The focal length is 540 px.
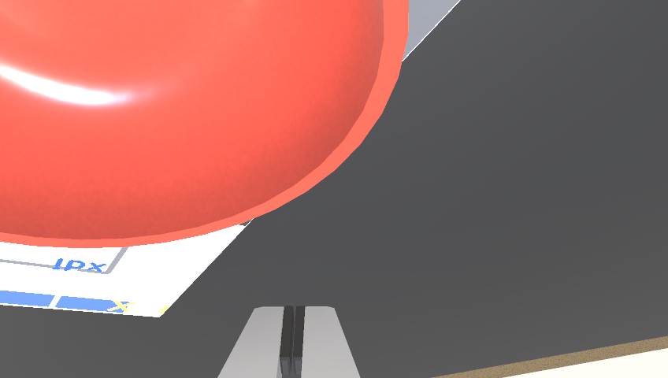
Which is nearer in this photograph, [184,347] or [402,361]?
[184,347]

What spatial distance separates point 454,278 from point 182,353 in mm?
130

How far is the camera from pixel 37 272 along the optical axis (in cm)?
14.6

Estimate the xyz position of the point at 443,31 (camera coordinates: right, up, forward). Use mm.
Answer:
(24, 34, 116)

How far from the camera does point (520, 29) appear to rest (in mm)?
120

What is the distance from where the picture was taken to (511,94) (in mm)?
138

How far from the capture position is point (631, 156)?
0.568ft

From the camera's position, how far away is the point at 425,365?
345 mm

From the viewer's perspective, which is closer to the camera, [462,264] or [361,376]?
[462,264]

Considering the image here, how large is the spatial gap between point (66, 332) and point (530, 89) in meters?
0.19

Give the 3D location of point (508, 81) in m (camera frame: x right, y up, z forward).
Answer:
(0.043, 0.027, 0.133)

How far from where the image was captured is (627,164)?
177 millimetres

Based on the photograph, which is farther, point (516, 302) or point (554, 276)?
point (516, 302)

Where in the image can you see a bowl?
[180, 111]

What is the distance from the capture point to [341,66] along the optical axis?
0.08 metres

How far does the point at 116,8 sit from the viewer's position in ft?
0.26

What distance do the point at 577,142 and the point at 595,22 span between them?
0.156 feet

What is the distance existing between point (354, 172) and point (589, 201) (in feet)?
0.32
